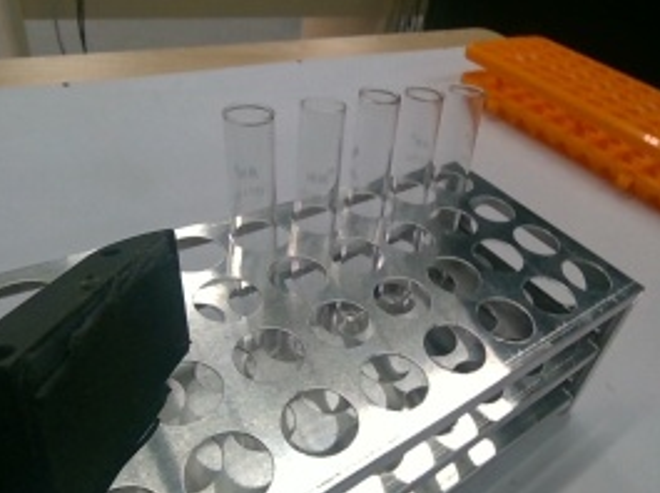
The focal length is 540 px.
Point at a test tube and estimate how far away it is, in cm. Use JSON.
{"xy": [464, 95], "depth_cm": 21.4}
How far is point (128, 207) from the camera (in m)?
0.29
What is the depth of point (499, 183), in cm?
40.0
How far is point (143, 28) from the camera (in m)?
1.97
